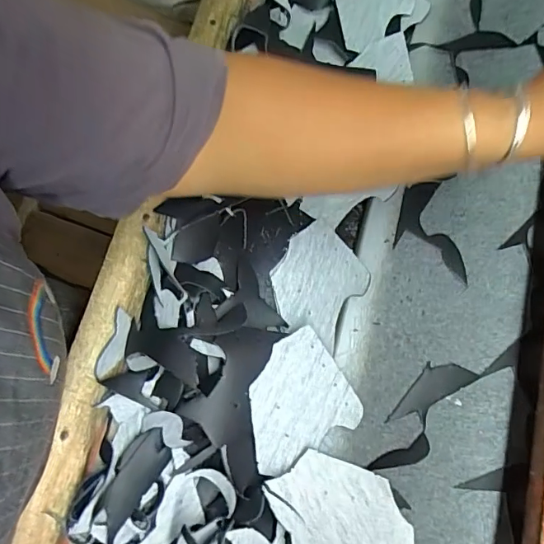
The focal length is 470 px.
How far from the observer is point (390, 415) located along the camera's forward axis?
43.3 centimetres

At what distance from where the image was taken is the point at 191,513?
42.2 cm

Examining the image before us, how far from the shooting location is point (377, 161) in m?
0.30

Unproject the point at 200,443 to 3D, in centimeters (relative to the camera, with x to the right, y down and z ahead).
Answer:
(-6.6, 15.7, 43.2)

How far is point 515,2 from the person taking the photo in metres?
0.55

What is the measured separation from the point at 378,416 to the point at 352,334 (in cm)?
7.9

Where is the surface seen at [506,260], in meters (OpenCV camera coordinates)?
(0.239, -0.011, 0.478)

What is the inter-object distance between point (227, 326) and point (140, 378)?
0.298 ft

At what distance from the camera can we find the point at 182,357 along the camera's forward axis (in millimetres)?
414

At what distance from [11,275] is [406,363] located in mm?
342

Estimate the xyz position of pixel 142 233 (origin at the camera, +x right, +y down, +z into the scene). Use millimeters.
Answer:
(-119, -35, 431)

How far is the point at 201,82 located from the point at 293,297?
0.828ft

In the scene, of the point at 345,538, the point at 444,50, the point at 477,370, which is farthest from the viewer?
the point at 444,50

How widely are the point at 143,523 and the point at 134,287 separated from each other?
0.20 metres

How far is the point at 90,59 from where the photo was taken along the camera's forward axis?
234mm

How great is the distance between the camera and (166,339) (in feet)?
1.39

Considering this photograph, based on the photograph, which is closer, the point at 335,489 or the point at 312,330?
the point at 335,489

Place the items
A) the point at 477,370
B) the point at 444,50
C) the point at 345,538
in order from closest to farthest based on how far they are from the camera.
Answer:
the point at 345,538
the point at 477,370
the point at 444,50

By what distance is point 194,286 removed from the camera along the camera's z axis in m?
0.44

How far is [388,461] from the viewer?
16.35 inches

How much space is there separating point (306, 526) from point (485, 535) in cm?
16.3

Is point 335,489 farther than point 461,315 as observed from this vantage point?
No

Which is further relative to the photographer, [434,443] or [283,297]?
[283,297]
